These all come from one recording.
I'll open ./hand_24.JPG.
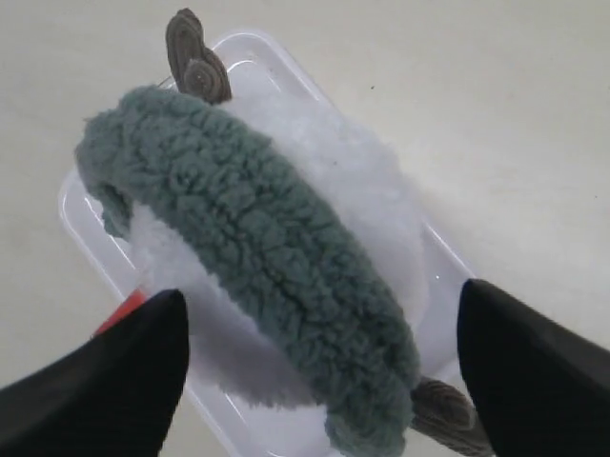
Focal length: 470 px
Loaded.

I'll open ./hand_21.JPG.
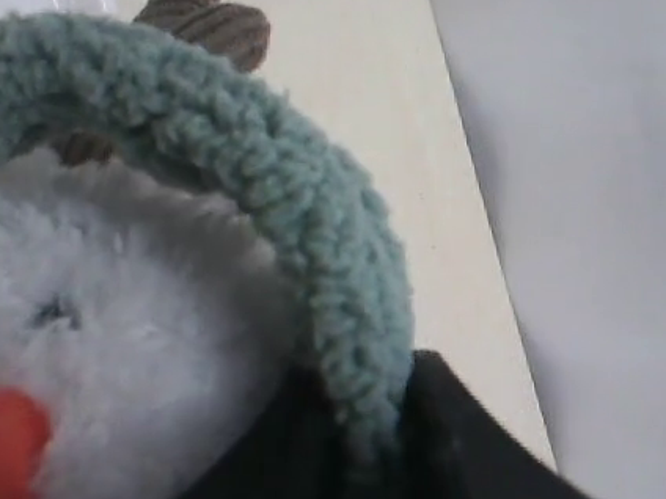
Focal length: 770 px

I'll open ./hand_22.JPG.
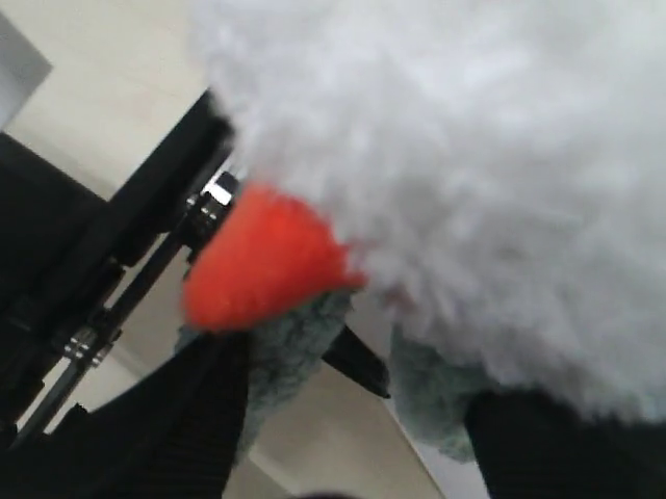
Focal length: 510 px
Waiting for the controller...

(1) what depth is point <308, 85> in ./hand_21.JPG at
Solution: Somewhere near 388 millimeters.
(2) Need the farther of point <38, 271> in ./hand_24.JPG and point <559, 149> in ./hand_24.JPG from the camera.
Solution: Point <38, 271> in ./hand_24.JPG is more distant.
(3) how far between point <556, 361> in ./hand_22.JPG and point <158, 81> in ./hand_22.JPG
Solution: Estimated: 271 millimeters.
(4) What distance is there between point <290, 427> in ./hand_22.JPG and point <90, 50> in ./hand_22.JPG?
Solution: It comes to 246 millimeters.
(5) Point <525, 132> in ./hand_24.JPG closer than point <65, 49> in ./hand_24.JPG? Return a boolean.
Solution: true
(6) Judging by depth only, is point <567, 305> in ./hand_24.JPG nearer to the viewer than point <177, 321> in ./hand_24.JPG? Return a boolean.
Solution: false
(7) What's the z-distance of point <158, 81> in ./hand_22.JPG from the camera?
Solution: 289 millimeters or so.
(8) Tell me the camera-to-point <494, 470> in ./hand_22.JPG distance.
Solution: It's about 98 millimeters away.
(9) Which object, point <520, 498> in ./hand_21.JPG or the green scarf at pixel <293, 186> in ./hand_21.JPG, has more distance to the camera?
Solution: The green scarf at pixel <293, 186> in ./hand_21.JPG is the more distant one.
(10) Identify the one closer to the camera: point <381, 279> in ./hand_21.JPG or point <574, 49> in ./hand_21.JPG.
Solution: Looks like point <381, 279> in ./hand_21.JPG.
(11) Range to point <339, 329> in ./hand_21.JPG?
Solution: I'd say 105 millimeters.
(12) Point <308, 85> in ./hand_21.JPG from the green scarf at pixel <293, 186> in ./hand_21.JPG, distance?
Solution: Approximately 290 millimeters.
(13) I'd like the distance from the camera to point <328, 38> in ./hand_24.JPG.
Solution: Depth: 326 millimeters.
